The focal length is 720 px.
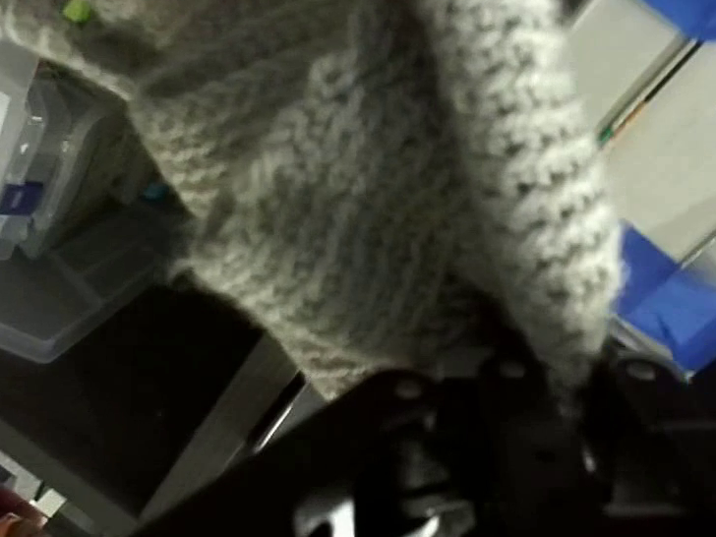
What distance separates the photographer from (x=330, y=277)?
0.15 meters

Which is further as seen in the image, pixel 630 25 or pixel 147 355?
pixel 147 355

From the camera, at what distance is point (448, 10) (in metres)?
0.12

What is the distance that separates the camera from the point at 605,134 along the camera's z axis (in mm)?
346

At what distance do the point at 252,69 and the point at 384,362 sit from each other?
65mm

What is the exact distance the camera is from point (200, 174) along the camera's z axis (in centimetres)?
15.2

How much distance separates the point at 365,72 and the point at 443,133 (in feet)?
0.06

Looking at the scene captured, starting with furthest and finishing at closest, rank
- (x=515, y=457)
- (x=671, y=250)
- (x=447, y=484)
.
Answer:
(x=671, y=250)
(x=447, y=484)
(x=515, y=457)

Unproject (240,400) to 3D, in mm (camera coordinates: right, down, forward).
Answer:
(-62, 70, 390)

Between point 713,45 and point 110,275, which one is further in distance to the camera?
point 110,275

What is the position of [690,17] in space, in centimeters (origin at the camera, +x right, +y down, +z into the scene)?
(14.5, -11.0, 30.5)

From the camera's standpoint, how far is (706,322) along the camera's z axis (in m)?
0.38

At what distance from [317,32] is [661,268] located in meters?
0.29

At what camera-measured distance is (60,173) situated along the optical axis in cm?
48.2

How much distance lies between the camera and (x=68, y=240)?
57.5 cm

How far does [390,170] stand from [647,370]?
6.0 cm

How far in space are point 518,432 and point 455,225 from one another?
0.170 ft

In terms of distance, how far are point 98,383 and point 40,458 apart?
6.8 cm

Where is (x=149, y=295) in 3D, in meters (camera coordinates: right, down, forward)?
(-0.169, 0.022, 0.603)

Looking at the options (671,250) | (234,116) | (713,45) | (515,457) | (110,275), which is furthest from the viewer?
(110,275)

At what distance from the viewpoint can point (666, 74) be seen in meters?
0.33

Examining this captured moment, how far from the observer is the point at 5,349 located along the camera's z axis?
0.50 meters

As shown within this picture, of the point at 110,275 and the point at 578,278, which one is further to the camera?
the point at 110,275
